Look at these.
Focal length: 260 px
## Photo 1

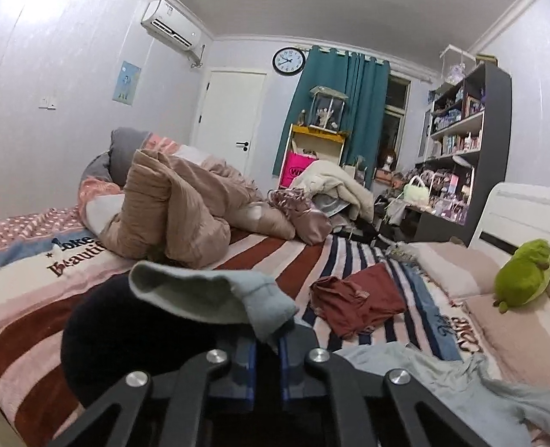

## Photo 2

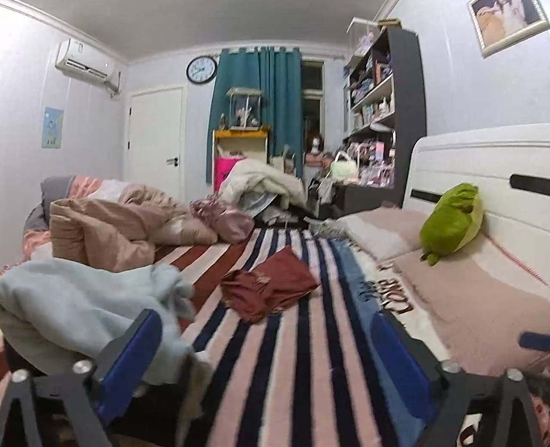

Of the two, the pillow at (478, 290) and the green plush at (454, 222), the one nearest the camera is the pillow.
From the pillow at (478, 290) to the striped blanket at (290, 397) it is 1.7 ft.
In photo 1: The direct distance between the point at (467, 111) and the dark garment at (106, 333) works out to 7.6 ft.
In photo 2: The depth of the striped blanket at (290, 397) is 1.1 ft.
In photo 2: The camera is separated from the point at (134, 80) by 9.3 ft.
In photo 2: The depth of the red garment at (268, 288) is 2.0 ft.
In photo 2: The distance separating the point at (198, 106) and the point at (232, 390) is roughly 10.6 ft.
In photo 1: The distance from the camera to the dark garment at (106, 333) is 0.4 ft.
